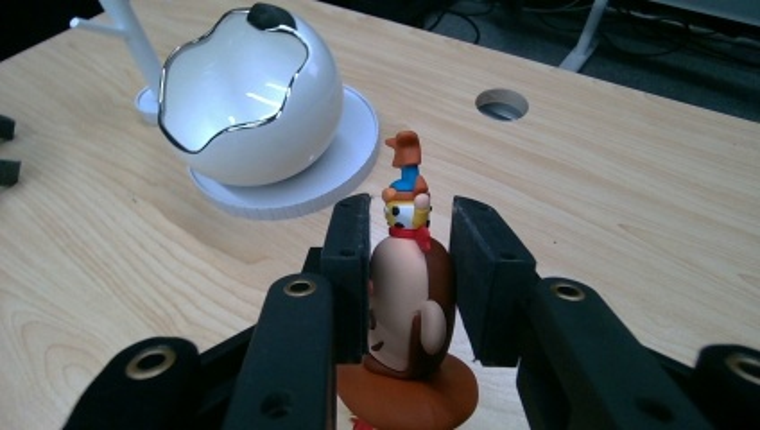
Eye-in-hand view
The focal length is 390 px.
Prompt: With the gripper opened to 2 inches, will the bowl fit between the fingers? Write 1 for yes and 0 for no.
Response: 0

Prompt: Guess how far the bowl is from the lens. Give it in inches.
Response: 12.6 inches

